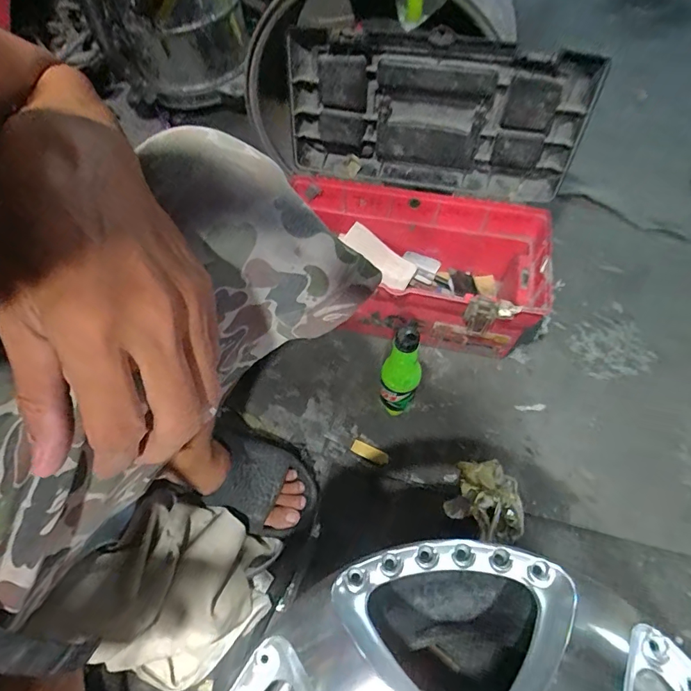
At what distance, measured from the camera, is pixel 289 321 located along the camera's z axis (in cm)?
29.5

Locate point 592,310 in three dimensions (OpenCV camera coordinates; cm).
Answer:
(44.1, -6.2, 78.0)

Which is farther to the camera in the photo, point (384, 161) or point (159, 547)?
point (384, 161)

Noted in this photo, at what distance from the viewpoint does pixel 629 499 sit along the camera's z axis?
2.023ft

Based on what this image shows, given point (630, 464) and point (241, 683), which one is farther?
point (630, 464)

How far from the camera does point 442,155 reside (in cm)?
70.3

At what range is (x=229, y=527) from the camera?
54.2 cm

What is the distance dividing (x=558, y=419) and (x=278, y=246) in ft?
1.953

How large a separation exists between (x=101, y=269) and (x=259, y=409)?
56.0 centimetres

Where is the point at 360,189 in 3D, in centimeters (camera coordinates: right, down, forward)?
(2.5, -26.5, 74.2)

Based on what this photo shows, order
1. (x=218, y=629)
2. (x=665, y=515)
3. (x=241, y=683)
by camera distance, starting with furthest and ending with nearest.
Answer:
(x=665, y=515) > (x=218, y=629) > (x=241, y=683)

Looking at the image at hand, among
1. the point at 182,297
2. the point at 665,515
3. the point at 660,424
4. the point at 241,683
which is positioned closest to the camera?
the point at 182,297

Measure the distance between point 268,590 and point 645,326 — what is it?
734 mm

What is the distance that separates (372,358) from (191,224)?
53.3 centimetres

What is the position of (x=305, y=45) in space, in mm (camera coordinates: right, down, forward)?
(-59, -439, 639)

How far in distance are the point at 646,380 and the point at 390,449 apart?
43.2 cm

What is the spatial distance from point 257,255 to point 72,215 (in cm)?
10.0

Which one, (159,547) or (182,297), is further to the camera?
(159,547)

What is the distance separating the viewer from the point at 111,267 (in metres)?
0.164

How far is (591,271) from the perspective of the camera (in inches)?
32.13

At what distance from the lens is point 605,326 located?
0.757 m

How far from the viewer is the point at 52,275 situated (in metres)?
0.159

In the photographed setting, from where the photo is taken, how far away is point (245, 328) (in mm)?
301
